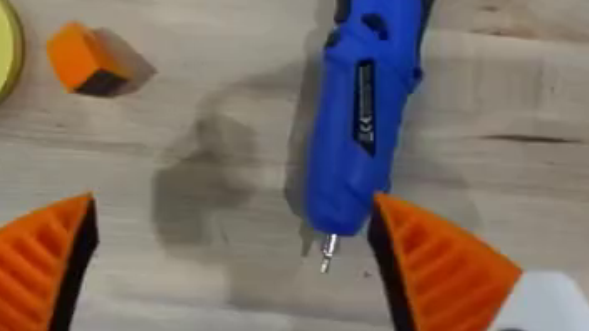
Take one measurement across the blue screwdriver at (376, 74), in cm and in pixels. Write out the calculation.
True size ≈ 5.1 cm
Edge pixels: (324, 67), (417, 81)
Size in the image = √((417 − 324)² + (81 − 67)²) = 94 px
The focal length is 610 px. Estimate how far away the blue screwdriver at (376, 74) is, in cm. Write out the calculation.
Depth = focal length × true size / size in the image = 610 × 5.1 / 94 = 33.1 cm
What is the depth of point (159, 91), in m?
0.373
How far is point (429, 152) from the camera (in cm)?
37.2
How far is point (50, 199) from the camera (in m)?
0.382
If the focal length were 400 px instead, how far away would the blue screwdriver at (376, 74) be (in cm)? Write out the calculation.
Depth = focal length × true size / size in the image = 400 × 5.1 / 94 = 21.7 cm
